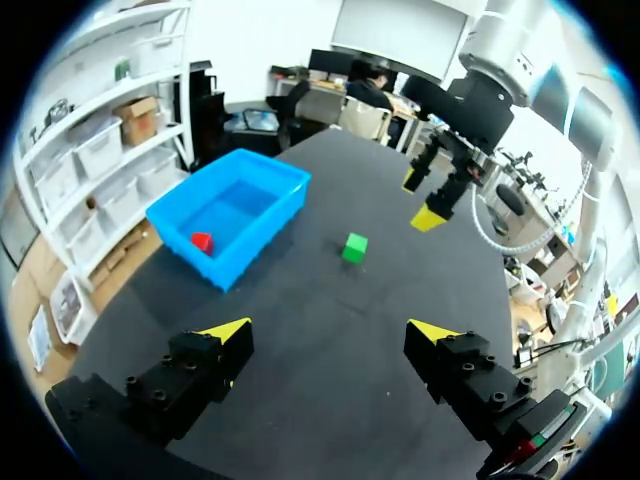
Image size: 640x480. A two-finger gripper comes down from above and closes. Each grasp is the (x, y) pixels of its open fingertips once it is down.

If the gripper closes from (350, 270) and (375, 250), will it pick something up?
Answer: No

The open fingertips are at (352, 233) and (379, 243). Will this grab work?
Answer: No

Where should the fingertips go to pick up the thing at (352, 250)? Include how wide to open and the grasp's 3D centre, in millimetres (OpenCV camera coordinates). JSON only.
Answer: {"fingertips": [[338, 245], [367, 257]], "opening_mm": 51, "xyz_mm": [39, 10, 339]}

